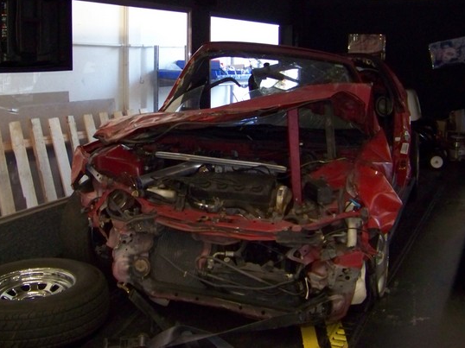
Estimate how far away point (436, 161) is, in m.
6.815
